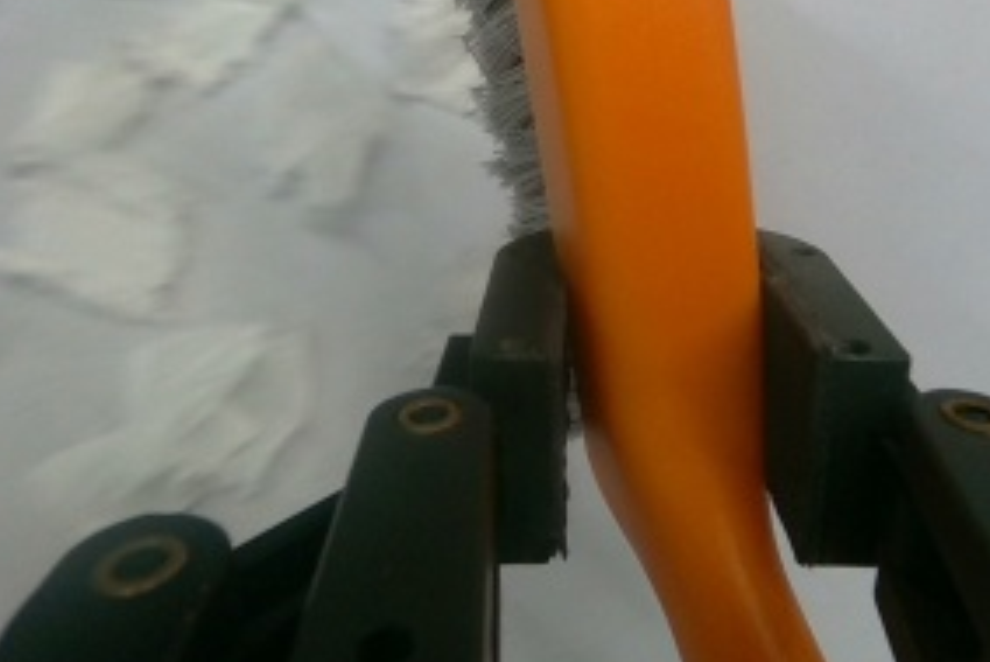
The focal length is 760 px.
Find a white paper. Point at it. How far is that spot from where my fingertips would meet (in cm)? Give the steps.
Where the fingertips would meet: pixel (646, 295), depth: about 11.2 cm
White paper: pixel (99, 232), depth: about 20.5 cm
Ahead = object depth - fingertip depth = 20.5 - 11.2 = 9.3 cm
Right of the fingertips: about -14.1 cm
Down from the fingertips: about -1.1 cm
Straight-line distance = sqrt(ahead^2 + right^2 + down^2) = sqrt(9.3^2 + (-14.1)^2 + (-1.1)^2) = 16.9 cm
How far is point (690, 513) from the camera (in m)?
0.089
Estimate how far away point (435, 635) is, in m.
0.047
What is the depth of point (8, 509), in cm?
18.1
